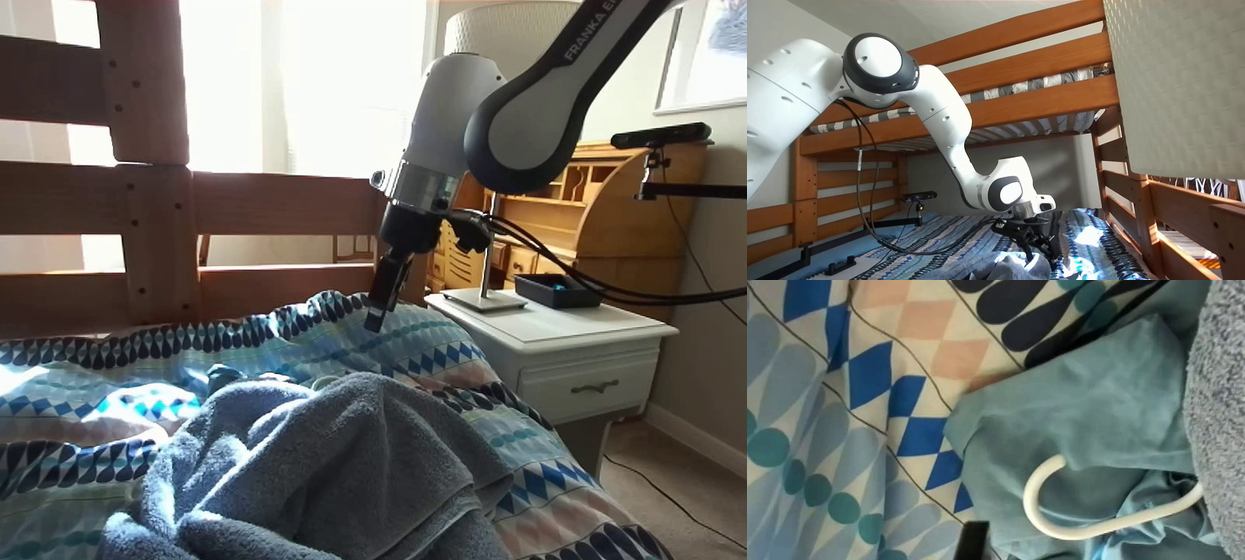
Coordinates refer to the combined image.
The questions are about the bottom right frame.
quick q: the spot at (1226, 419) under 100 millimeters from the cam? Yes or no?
No.
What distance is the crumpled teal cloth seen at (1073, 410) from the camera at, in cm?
28.0 centimeters.
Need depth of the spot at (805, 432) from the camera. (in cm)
27.6 centimeters.
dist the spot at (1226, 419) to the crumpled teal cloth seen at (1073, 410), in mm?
79 millimeters.
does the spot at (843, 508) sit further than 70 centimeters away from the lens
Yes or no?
No.
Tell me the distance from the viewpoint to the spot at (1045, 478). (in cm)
29.6 centimeters.
